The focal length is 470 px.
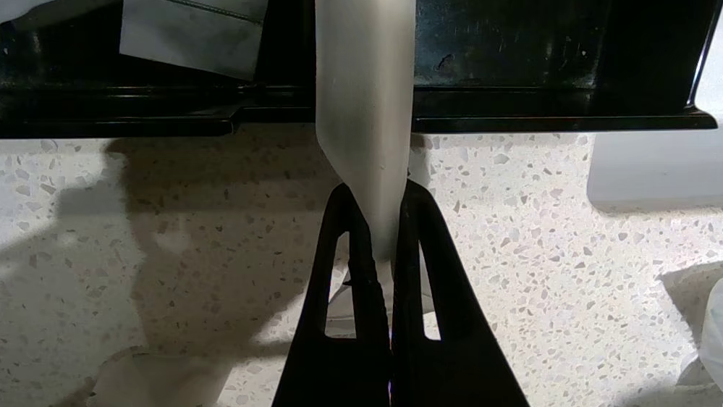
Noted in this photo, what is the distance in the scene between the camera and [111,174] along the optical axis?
0.17m

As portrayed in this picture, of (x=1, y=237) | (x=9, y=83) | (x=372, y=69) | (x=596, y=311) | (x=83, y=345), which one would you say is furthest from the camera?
(x=596, y=311)

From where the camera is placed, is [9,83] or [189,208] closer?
[9,83]

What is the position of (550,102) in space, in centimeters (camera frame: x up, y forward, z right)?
(3.0, 14.6, 5.7)

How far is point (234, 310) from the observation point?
0.635 feet

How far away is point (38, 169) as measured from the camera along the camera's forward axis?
0.533 ft

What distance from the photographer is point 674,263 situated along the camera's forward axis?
0.22 m

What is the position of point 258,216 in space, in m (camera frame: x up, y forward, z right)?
(-0.005, 0.181, -0.040)

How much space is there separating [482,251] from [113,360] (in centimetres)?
16.3

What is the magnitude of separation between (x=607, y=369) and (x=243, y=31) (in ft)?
0.75

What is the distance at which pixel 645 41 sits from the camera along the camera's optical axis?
146 mm

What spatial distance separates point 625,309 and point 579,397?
0.05 metres

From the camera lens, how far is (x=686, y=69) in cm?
13.4

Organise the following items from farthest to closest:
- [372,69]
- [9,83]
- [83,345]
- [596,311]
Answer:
[596,311] → [83,345] → [9,83] → [372,69]

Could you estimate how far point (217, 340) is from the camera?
0.20m

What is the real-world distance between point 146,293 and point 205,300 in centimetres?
2.3

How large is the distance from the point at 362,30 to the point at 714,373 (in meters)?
0.25

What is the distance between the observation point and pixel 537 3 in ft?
0.51

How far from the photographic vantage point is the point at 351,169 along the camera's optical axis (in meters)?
0.12

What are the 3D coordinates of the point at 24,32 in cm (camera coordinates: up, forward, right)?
(5.0, 13.5, -10.0)

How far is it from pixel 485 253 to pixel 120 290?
0.494ft

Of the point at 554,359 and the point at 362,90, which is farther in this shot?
the point at 554,359

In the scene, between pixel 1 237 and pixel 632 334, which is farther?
pixel 632 334
